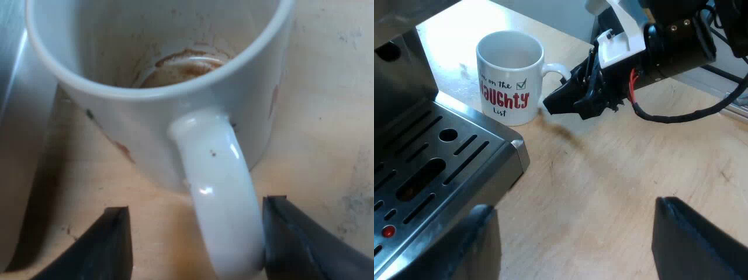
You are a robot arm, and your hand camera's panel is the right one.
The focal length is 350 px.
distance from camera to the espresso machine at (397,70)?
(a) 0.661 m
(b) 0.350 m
b
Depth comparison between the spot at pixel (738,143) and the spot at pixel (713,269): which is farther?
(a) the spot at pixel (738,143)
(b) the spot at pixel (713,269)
a
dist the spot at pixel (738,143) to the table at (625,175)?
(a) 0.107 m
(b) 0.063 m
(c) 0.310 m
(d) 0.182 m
d
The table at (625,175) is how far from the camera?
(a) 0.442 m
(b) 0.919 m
a
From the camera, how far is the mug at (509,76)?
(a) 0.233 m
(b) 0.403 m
b
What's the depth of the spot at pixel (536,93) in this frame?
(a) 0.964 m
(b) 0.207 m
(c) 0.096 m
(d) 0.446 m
d
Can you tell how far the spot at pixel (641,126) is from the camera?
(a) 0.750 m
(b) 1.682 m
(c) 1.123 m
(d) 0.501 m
d
